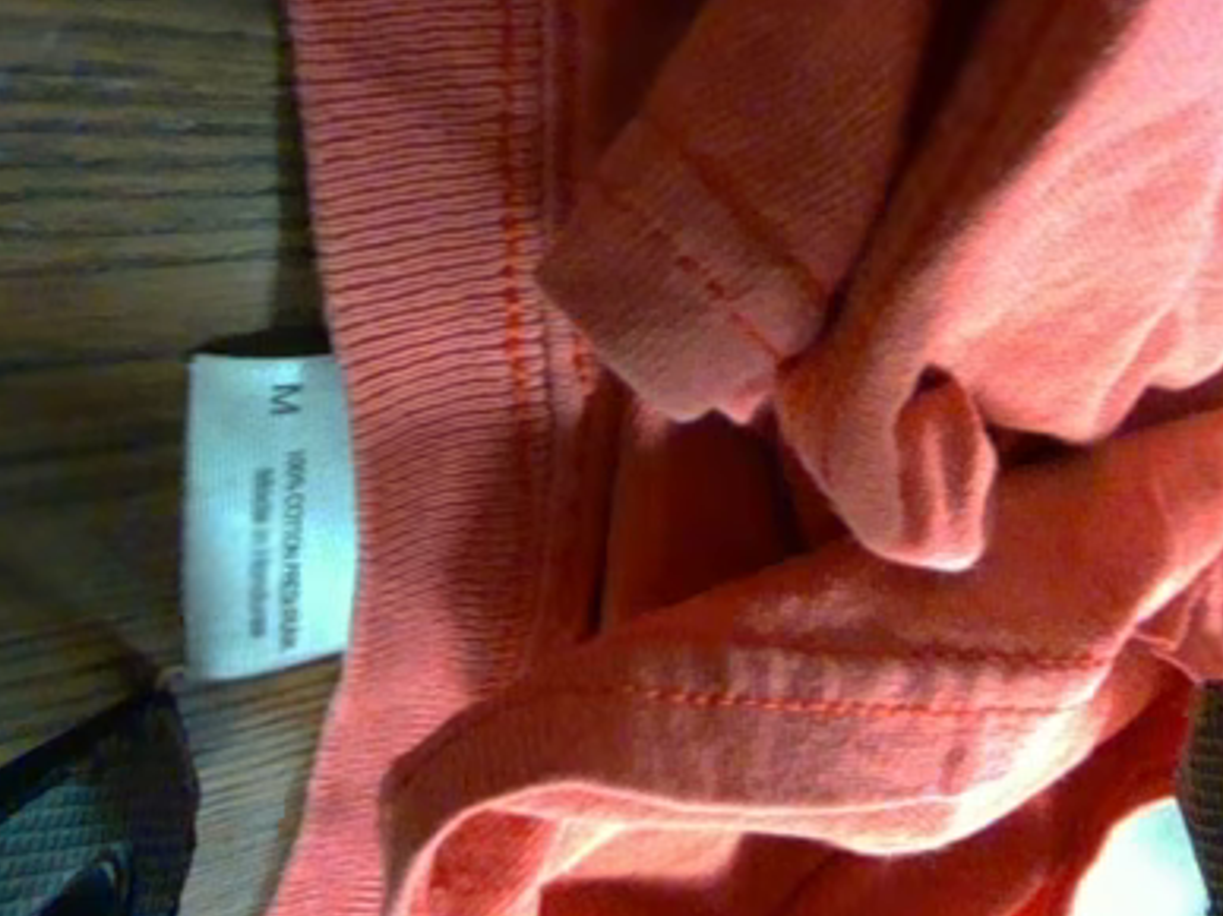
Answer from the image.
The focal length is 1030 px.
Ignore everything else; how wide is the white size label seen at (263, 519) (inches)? 0.6in
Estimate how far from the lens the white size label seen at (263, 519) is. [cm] 9.1cm
